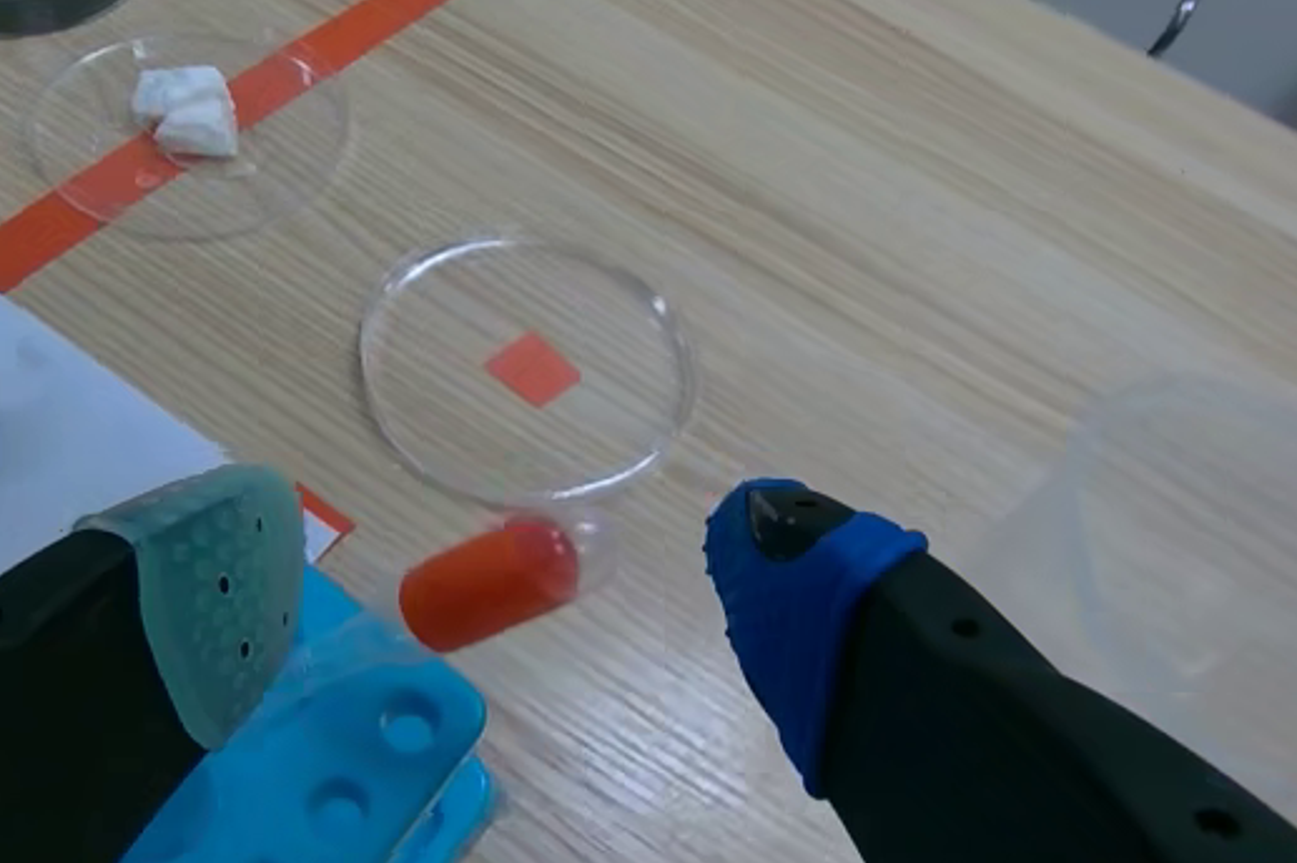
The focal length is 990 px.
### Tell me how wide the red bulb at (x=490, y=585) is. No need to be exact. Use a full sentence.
The red bulb at (x=490, y=585) is approximately 1 centimetre in width.

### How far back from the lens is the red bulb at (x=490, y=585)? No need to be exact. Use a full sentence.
Along the camera's viewing axis, the red bulb at (x=490, y=585) is 12 centimetres out.

